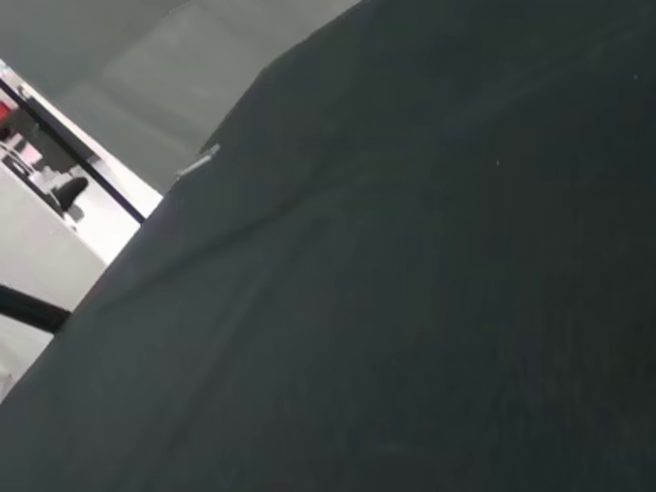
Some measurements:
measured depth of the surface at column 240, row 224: 23.7 inches.
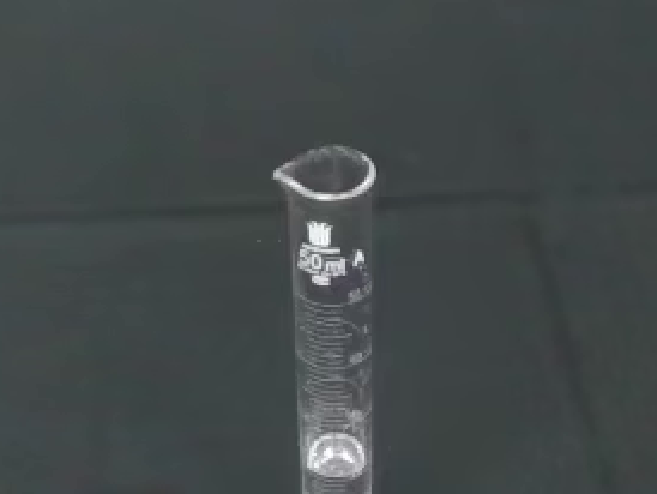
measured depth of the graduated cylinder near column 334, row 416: 19.7 inches.
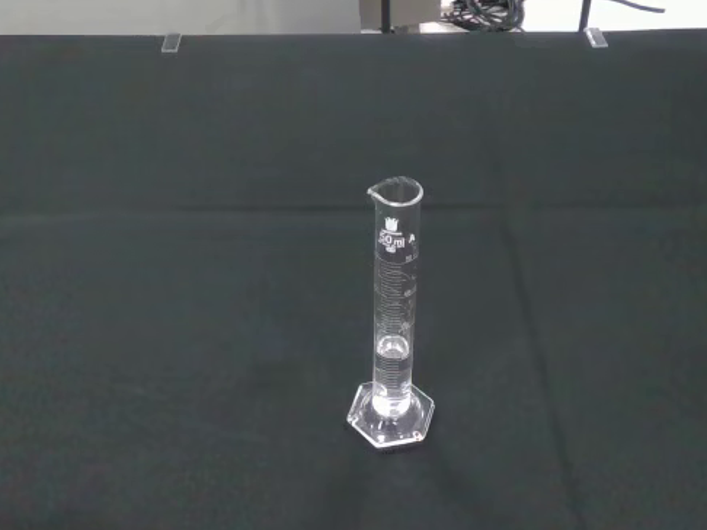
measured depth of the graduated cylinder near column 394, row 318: 21.6 inches.
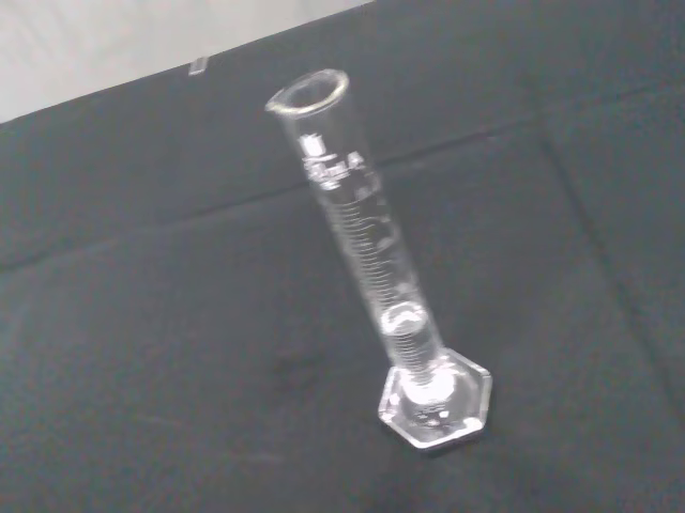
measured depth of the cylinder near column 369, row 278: 11.3 inches.
